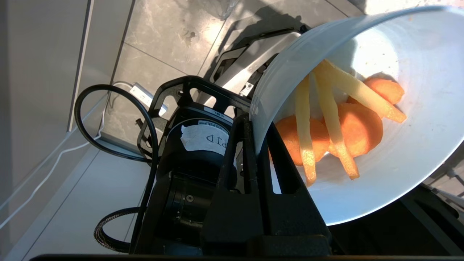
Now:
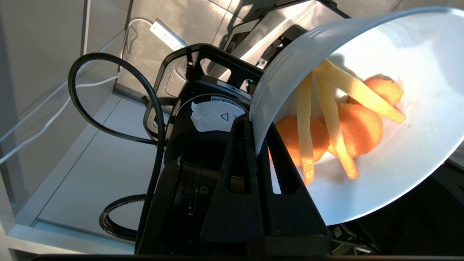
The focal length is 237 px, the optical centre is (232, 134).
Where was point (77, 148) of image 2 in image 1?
[59, 197]
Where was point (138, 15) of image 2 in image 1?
[120, 79]
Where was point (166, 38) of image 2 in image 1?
[144, 99]
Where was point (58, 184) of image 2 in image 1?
[40, 233]
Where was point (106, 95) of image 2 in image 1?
[88, 146]
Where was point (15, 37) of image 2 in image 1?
[19, 140]
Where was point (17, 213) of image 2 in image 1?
out of view
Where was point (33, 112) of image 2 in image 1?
[25, 182]
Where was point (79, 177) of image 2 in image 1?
[60, 224]
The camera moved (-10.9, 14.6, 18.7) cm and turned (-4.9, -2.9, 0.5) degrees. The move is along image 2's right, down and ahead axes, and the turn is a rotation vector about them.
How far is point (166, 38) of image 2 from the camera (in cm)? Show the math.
In image 1: (144, 99)
Lens distortion: small
With the camera's turn undone = (144, 99) rotated by (4.9, 2.9, -0.5) degrees = (156, 79)
Shift in y = 79 - 38 = 41 px
Pixels from centre = 79 - 134 = -55 px
Depth = (focal length · move down - pixels from centre · move ahead) / shift = (237 · 14.6 - (-55) · 18.7) / 41 = (3460.2 - (-1028.5)) / 41 = 4488.7 / 41 = 109.5 cm
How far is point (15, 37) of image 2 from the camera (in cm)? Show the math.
In image 1: (19, 140)
Lens distortion: small
With the camera's turn undone = (19, 140) rotated by (4.9, 2.9, -0.5) degrees = (40, 122)
Shift in y = 122 - 37 = 85 px
Pixels from centre = 122 - 134 = -12 px
Depth = (focal length · move down - pixels from centre · move ahead) / shift = (237 · 14.6 - (-12) · 18.7) / 85 = (3460.2 - (-224.4)) / 85 = 3684.6 / 85 = 43.3 cm
